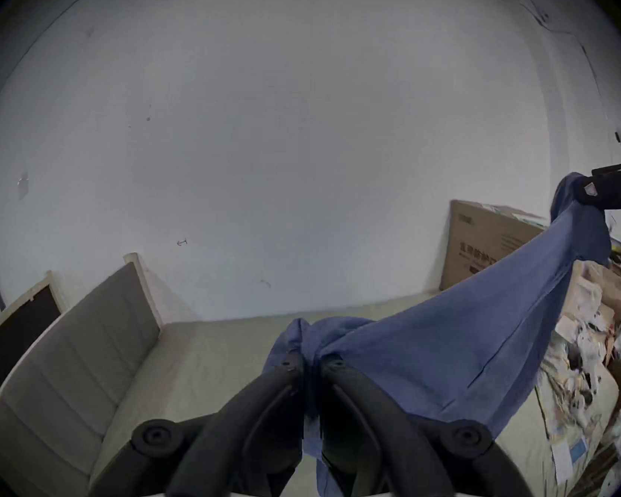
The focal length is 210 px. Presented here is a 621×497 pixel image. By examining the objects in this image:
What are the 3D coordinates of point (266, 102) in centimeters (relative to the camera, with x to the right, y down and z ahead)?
(-16.1, -54.6, 66.2)

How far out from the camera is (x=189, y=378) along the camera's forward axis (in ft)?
1.89

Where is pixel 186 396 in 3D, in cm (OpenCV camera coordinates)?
(-40.6, 47.5, 49.9)

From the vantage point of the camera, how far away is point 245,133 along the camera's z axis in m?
0.69

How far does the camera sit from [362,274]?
0.94 m

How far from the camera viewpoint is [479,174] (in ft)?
2.80

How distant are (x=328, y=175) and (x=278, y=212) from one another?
9.46 inches

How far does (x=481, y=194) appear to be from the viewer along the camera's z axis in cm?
89.1

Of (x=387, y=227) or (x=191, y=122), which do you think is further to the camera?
(x=387, y=227)

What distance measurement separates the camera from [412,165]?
0.81 meters

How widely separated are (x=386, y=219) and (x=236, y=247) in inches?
25.17

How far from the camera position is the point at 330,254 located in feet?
2.92

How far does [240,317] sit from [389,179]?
0.90 metres

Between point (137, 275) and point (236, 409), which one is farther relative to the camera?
point (137, 275)

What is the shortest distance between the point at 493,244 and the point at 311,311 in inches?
34.14

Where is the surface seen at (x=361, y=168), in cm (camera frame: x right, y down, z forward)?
(20.2, -31.9, 78.9)

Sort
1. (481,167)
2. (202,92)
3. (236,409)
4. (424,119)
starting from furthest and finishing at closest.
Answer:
1. (481,167)
2. (424,119)
3. (202,92)
4. (236,409)

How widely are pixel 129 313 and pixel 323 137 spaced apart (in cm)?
104.0

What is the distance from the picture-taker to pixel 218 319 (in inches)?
36.15

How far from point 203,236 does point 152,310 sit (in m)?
0.47

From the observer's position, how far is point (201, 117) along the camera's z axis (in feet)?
2.11

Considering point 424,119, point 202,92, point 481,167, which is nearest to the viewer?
point 202,92

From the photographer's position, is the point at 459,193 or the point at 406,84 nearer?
the point at 406,84
